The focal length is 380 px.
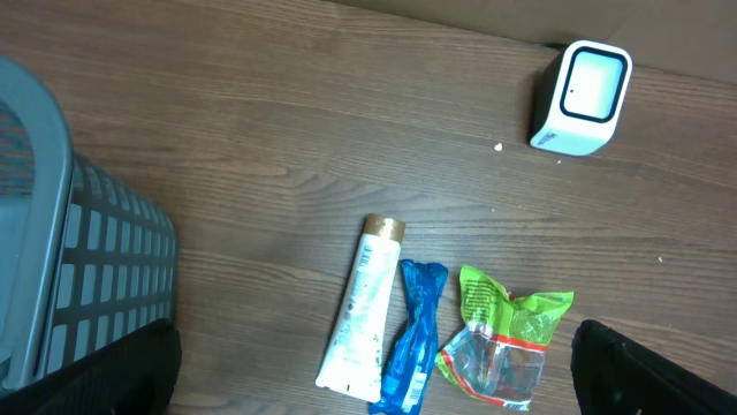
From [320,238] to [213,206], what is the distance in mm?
141

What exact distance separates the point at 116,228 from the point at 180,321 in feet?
0.67

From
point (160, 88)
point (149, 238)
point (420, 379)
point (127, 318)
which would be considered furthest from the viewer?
point (160, 88)

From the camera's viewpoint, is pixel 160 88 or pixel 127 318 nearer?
pixel 127 318

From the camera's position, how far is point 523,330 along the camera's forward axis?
0.43m

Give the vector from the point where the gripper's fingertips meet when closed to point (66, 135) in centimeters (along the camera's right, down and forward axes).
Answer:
(-16.4, -7.3, 10.5)

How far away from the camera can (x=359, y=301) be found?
430 millimetres

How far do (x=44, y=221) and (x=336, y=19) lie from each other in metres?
0.45

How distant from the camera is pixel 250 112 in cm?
49.7

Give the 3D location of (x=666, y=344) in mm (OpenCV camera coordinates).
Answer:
(392, 179, 490)

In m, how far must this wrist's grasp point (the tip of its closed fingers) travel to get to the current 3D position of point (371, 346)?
0.36

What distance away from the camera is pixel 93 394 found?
6.6 cm

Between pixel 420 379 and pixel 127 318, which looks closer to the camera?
pixel 127 318

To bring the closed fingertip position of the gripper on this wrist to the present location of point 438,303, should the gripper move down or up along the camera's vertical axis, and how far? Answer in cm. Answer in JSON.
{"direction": "down", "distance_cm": 8.1}

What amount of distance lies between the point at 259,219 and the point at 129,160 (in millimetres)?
183

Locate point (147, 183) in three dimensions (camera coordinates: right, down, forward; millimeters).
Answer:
(-281, -31, 470)

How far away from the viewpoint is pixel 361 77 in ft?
1.70

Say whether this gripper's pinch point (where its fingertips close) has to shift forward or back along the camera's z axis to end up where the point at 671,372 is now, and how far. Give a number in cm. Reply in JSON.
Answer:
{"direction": "back", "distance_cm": 3.1}

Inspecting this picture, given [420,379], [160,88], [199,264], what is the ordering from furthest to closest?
[160,88] → [199,264] → [420,379]

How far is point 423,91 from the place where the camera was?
0.52 m

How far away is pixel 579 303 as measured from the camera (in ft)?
1.61

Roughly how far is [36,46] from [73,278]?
1.458 feet

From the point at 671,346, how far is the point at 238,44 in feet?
2.33

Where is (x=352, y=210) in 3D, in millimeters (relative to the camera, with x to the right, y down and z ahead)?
(-22, 2, 485)

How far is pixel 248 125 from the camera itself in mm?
493

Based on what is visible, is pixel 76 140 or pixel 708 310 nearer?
pixel 76 140

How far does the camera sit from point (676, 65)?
1.799 ft
